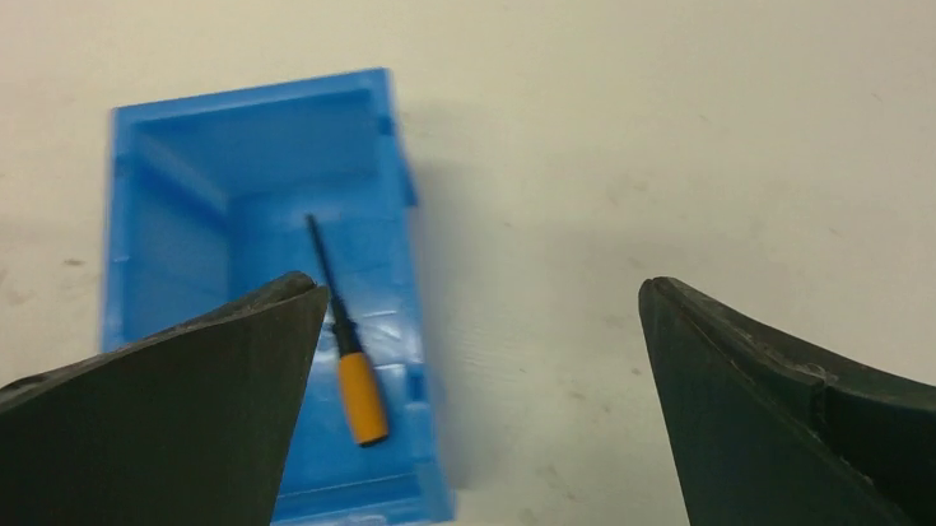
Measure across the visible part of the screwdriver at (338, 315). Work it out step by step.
Real size ≈ 16.0 cm
Edges: (311, 216), (374, 442)
Apparent size = sqrt((374 - 311)^2 + (442 - 216)^2) = 235 px
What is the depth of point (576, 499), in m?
0.34
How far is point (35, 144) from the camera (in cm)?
41.6
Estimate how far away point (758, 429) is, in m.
0.09
